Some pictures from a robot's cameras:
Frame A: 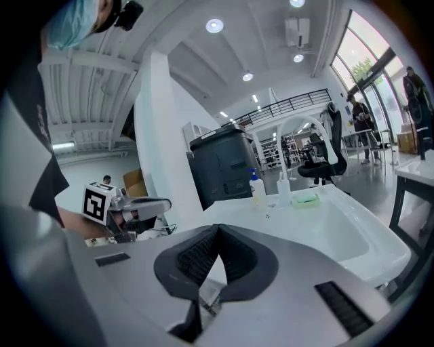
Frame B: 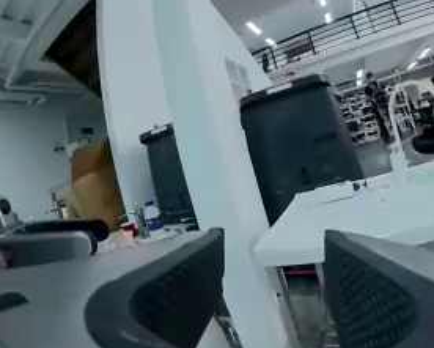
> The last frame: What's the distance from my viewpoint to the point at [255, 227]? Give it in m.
Depth: 1.064 meters.
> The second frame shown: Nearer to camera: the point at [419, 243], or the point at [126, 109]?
The point at [419, 243].
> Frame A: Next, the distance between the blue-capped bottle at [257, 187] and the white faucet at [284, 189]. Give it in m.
Best guess: 0.122 meters.
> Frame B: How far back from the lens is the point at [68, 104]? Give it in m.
Approximately 3.881 meters.
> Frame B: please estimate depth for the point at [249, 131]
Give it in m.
Close to 1.241 meters.
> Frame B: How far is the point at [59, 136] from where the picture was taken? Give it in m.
About 3.760 meters.
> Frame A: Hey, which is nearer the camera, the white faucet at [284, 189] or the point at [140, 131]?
Going with the white faucet at [284, 189].
